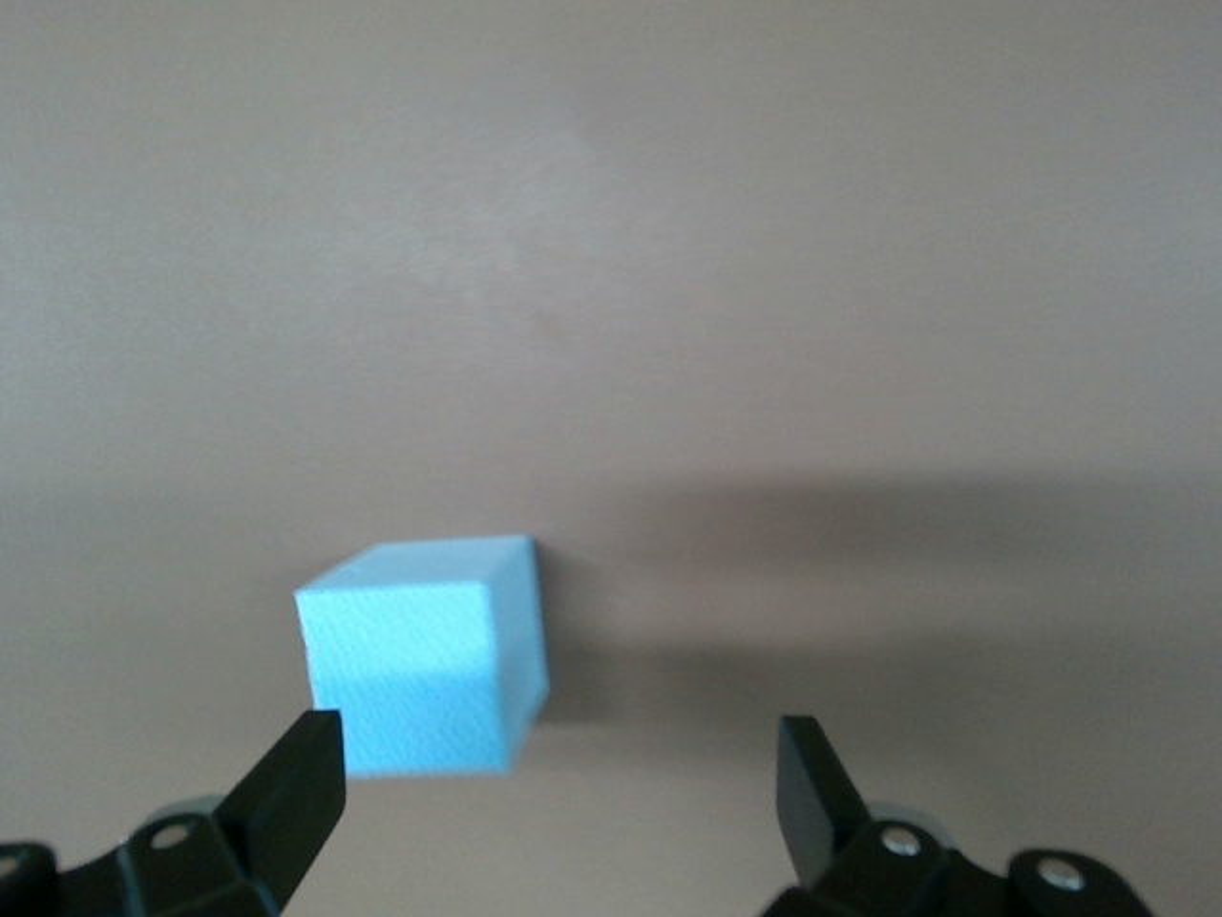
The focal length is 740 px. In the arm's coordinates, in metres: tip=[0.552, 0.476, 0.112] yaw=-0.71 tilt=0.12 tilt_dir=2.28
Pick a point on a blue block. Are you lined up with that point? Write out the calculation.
Blue block: pixel (422, 631)
Where the gripper would land: (618, 595)
Gap right in the image ≈ -0.050 m
Gap up in the image ≈ 0.007 m (measured parallel to the ground, though from here the point appears below the landing spot)
Image right, in the arm's axes = (cos(yaw), sin(yaw)) = (cos(-0.71), sin(-0.71)) = (0.758, -0.652)
Image up, in the arm's axes = (-sin(yaw), cos(yaw)) = (0.652, 0.758)
Move = gap right × image right + gap up × image up = -0.050 × (0.758, -0.652) + 0.007 × (0.652, 0.758) = (-0.033, 0.038) m
Target = tip + move = (0.552, 0.476) + (-0.033, 0.038) = (0.519, 0.514) m
Distance to move = √((-0.033)² + 0.038²) = 0.050 m
Lined up (within 0.02 m)? 0.050 ≥ 0.02, so no
